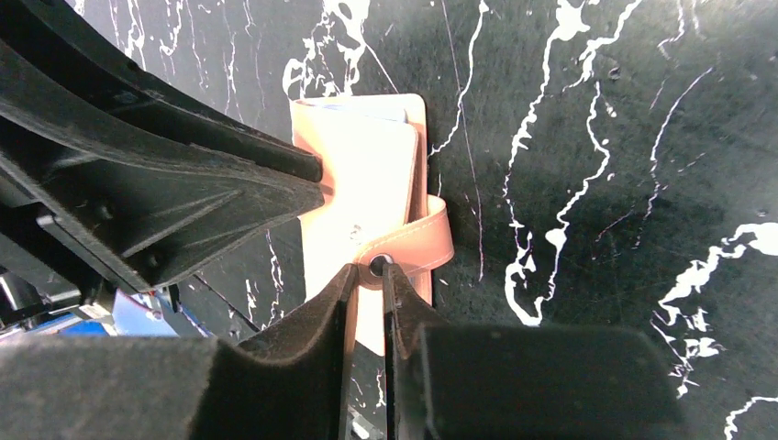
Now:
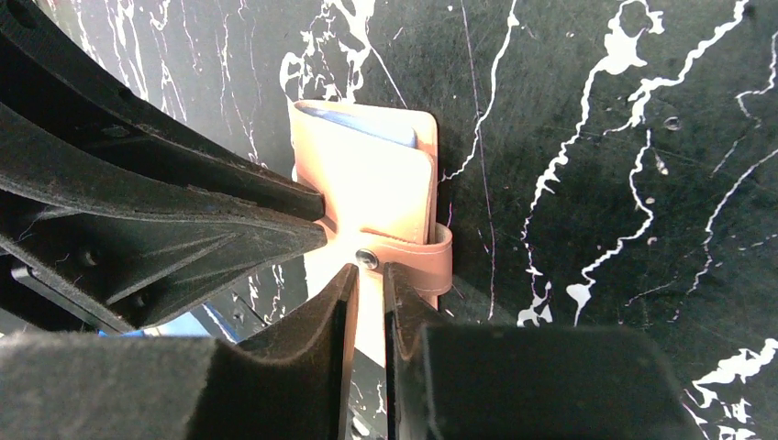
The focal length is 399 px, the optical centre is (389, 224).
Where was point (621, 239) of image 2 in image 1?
[586, 180]
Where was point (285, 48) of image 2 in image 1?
[288, 55]
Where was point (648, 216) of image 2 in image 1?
[605, 156]
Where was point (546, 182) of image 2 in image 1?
[520, 140]
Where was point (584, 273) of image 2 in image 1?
[559, 217]
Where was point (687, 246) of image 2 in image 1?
[639, 176]
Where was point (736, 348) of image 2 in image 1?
[688, 261]
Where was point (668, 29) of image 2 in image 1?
[602, 0]
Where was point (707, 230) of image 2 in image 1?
[652, 159]
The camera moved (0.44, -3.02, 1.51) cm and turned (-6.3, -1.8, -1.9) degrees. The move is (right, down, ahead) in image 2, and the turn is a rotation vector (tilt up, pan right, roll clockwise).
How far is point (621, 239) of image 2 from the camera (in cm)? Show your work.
In image 1: (586, 180)
Lens distortion: small
With the camera's turn undone = (586, 180) rotated by (6.3, 1.8, 1.9) degrees = (608, 141)
Disparity in y = 141 − 239 = -98 px
Pixels from centre = 141 − 224 = -83 px
Depth = (focal length × move down − pixels from centre × move ahead) / disparity = (399 × (-3.02) − (-83) × 1.51) / (-98) = (-1204.98 − (-125.33)) / (-98) = -1079.65 / (-98) = 11.0 cm
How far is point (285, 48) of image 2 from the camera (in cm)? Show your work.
In image 1: (288, 55)
Lens distortion: small
With the camera's turn undone = (288, 55) rotated by (6.3, 1.8, 1.9) degrees = (303, -1)
Disparity in y = -1 − 48 = -49 px
Pixels from centre = -1 − 224 = -225 px
Depth = (focal length × move down − pixels from centre × move ahead) / disparity = (399 × (-3.02) − (-225) × 1.51) / (-49) = (-1204.98 − (-339.75)) / (-49) = -865.23 / (-49) = 17.7 cm
